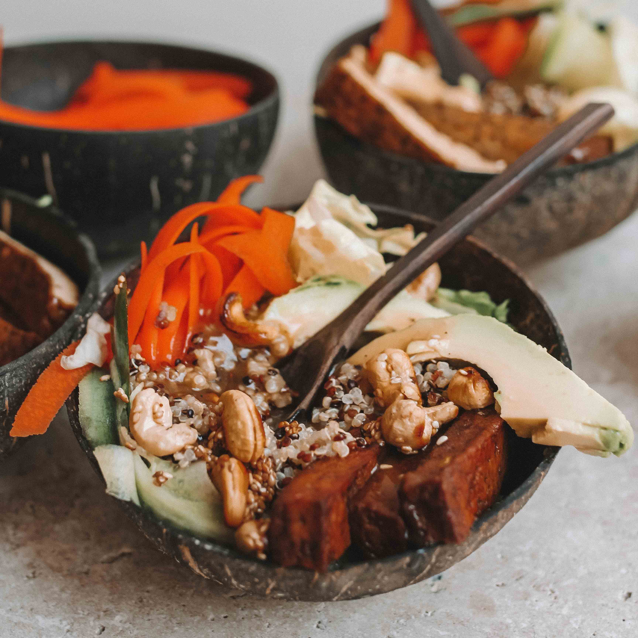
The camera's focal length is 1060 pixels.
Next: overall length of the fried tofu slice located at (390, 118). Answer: End to end, the fried tofu slice located at (390, 118) spans about 7.2 cm.
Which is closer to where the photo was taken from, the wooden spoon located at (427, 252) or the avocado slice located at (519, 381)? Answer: Measured from the camera, the closer of the wooden spoon located at (427, 252) and the avocado slice located at (519, 381) is the avocado slice.
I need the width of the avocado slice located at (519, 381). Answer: The span of the avocado slice located at (519, 381) from edge to edge is 2.1 cm.
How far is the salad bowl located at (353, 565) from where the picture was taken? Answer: The camera is separated from the salad bowl located at (353, 565) by 24.9 cm.
